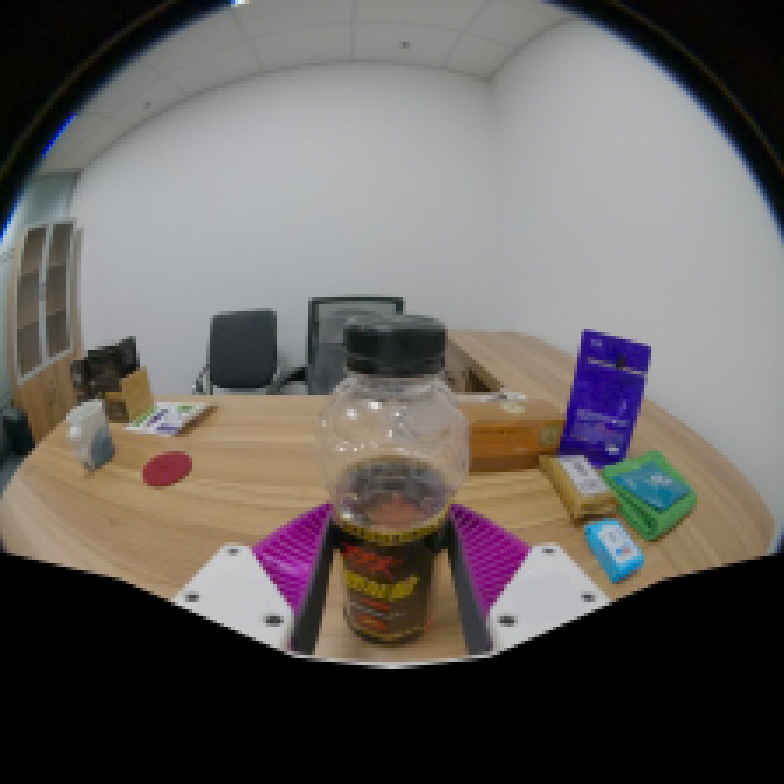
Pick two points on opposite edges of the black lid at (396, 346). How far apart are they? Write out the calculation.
Physical size ≈ 3.7 cm
Opposite edges: (344, 346), (442, 346)
Apparent size = 442 - 344 = 98 px
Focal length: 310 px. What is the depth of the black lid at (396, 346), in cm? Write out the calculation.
Depth = focal length * physical size / apparent size = 310 * 3.7 / 98 = 11.7 cm
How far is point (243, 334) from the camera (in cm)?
138.2
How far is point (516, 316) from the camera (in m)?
1.540
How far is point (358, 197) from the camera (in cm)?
143.5
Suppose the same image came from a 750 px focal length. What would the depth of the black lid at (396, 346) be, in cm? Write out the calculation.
Depth = focal length * physical size / apparent size = 750 * 3.7 / 98 = 28.3 cm
